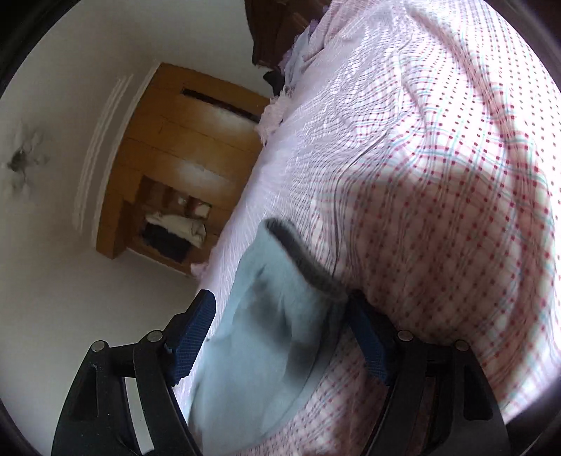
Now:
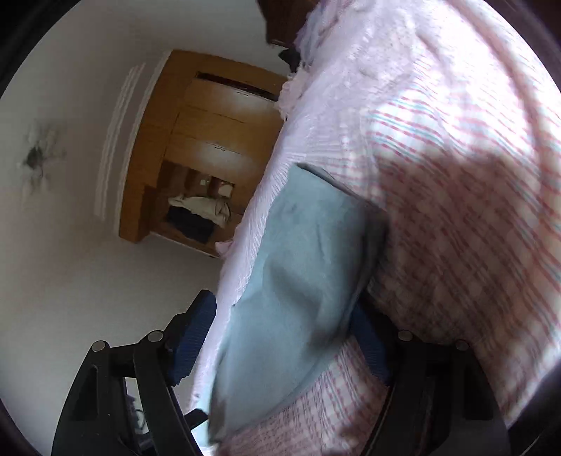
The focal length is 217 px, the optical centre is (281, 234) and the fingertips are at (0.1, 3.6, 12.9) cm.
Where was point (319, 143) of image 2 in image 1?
[293, 188]
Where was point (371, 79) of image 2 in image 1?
[347, 127]
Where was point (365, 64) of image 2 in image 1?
[343, 107]
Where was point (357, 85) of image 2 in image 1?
[333, 130]
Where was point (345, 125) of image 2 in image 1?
[319, 173]
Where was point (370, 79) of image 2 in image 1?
[346, 127]
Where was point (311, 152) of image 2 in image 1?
[284, 196]
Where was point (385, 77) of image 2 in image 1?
[361, 129]
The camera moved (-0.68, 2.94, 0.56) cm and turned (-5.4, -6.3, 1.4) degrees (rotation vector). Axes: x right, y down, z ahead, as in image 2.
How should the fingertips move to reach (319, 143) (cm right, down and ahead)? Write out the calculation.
Same point in image 1: (293, 188)
Lens distortion: too large to triangulate
Depth by eye ≈ 26.4 cm
Right of the camera ≈ 5.1 cm
Down from the camera ≈ -11.9 cm
Offset = (right, down, depth) - fingertips = (5.1, -11.9, 26.4) - (0.1, 3.6, 12.9) = (5.0, -15.5, 13.5) cm
Would closing now pinch that exact spot? no
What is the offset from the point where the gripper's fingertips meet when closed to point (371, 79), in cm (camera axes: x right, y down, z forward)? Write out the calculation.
Same point in image 1: (347, 127)
Lens distortion: too large to triangulate
Depth by eye ≈ 15.5 cm
Right of the camera ≈ 8.6 cm
Down from the camera ≈ -14.9 cm
Offset = (right, down, depth) - fingertips = (8.6, -14.9, 15.5) - (0.1, 3.6, 12.9) = (8.5, -18.5, 2.6) cm
Would closing now pinch that exact spot? no
